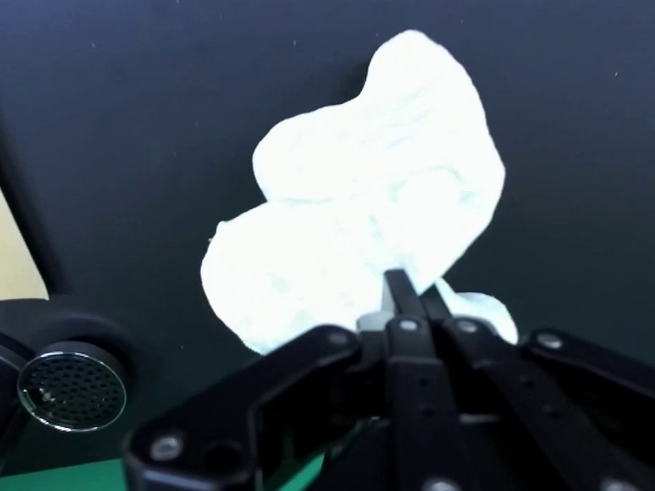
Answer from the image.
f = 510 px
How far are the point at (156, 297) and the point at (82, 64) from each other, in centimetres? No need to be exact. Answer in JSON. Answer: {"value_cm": 19}
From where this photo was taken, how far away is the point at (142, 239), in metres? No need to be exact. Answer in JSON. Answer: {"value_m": 0.41}
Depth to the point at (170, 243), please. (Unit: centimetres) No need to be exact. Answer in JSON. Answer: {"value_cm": 42}
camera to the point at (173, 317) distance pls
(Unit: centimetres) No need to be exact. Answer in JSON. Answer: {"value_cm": 45}
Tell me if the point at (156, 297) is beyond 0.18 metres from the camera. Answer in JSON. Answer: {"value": true}
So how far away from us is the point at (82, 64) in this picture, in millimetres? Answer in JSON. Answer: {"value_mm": 349}
